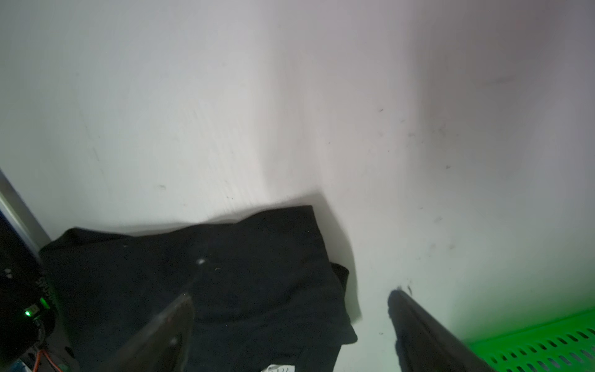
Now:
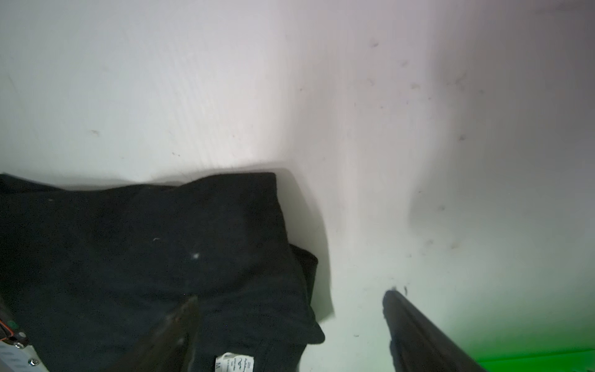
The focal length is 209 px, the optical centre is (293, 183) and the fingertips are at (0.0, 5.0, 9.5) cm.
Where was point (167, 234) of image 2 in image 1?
[226, 263]
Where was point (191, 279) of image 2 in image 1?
[243, 300]
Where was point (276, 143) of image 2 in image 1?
[311, 182]
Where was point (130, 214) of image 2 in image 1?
[193, 250]
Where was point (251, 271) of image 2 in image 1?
[295, 287]
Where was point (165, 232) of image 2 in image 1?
[224, 262]
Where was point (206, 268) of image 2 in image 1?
[257, 289]
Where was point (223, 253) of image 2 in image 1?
[273, 274]
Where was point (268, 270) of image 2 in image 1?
[311, 283]
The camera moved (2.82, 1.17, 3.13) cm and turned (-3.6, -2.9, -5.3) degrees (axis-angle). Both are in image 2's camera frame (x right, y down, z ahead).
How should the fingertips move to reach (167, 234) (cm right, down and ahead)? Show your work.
Match in image 1: (226, 263)
Lens distortion: small
With the camera's turn undone = (226, 263) rotated by (3.6, 2.9, 5.3) degrees = (233, 241)
Disparity in x = 233 - 167 = 66 px
Pixels from centre = 233 - 293 = -60 px
Depth = (focal length × move right - pixels from centre × move ahead) / disparity = (209 × 2.82 - (-60) × 3.13) / 66 = (589.38 - (-187.8)) / 66 = 777.18 / 66 = 11.8 cm
Right of the camera ≈ -7.2 cm
Down from the camera ≈ 2.7 cm
From the fingertips = (right, down, depth) - fingertips = (-7.2, 2.7, 11.8) - (0.0, 5.0, 9.5) = (-7.2, -2.3, 2.3) cm
Between the fingers? no
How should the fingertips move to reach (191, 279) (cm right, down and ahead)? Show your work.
Match in image 1: (243, 300)
Lens distortion: small
With the camera's turn undone = (243, 300) rotated by (3.6, 2.9, 5.3) degrees = (246, 278)
Disparity in x = 246 - 191 = 55 px
Pixels from centre = 246 - 293 = -47 px
Depth = (focal length × move right - pixels from centre × move ahead) / disparity = (209 × 2.82 - (-47) × 3.13) / 55 = (589.38 - (-147.11)) / 55 = 736.49 / 55 = 13.4 cm
Right of the camera ≈ -6.6 cm
Down from the camera ≈ 5.8 cm
From the fingertips = (right, down, depth) - fingertips = (-6.6, 5.8, 13.4) - (0.0, 5.0, 9.5) = (-6.6, 0.8, 3.9) cm
Between the fingers? no
